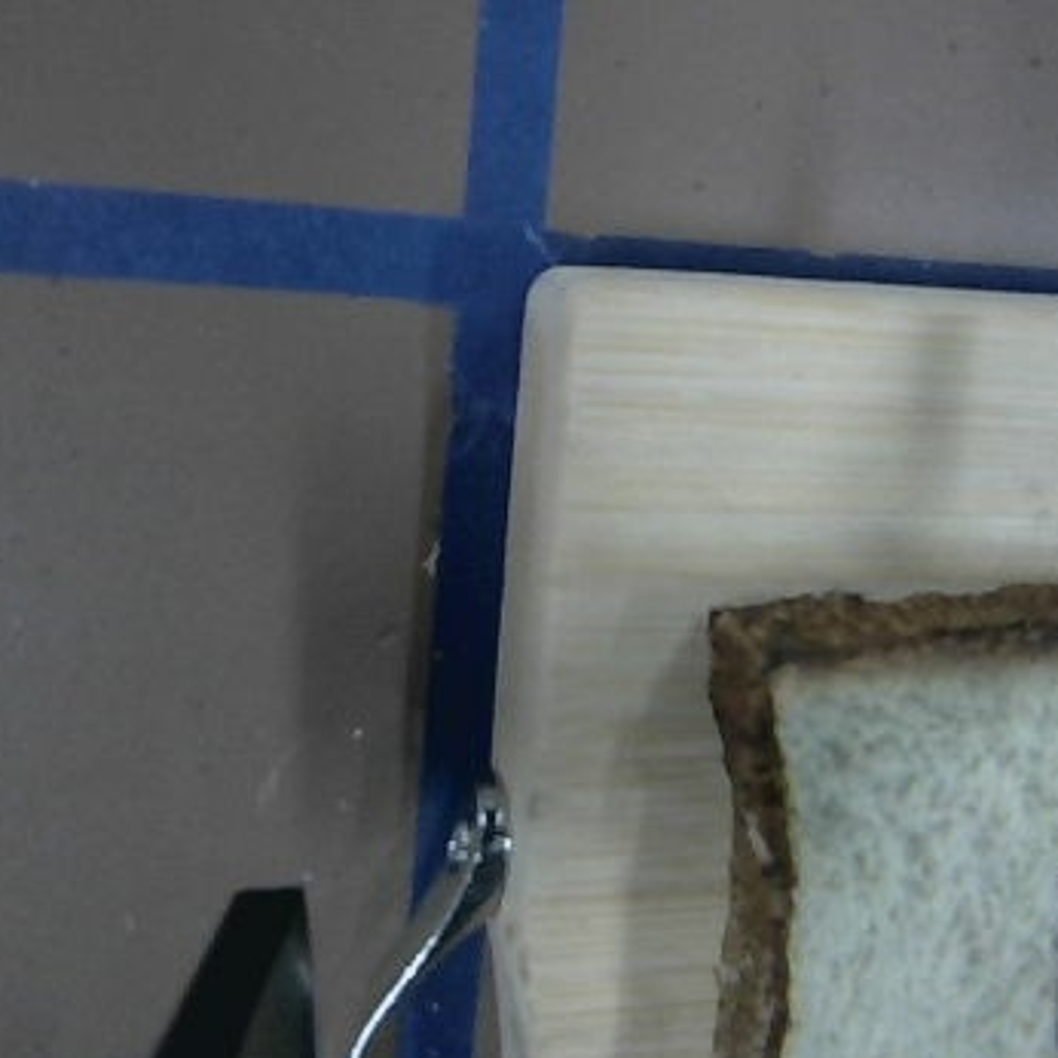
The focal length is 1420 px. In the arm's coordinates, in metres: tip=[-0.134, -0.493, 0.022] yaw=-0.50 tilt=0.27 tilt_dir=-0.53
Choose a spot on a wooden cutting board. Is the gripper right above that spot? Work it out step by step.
Wooden cutting board: pixel (732, 438)
Spot straight below the gripper: (652, 895)
Gap right in the picture ~ 0.009 m
Gap up in the picture ~ 0.054 m
Picture right, in the arm's axes = (cos(yaw), sin(yaw)) = (cos(-0.50), sin(-0.50)) = (0.878, -0.479)
Picture up, in the arm's axes = (-sin(yaw), cos(yaw)) = (0.479, 0.878)
Move = gap right * picture right + gap up * picture up = 0.009 * (0.878, -0.479) + 0.054 * (0.479, 0.878) = (0.034, 0.043) m
Target = tip + move = (-0.134, -0.493) + (0.034, 0.043) = (-0.100, -0.450) m
Length of the move = sqrt(0.034**2 + 0.043**2) = 0.055 m
Lined up (within 0.02 m)? 0.055 >= 0.02, so no
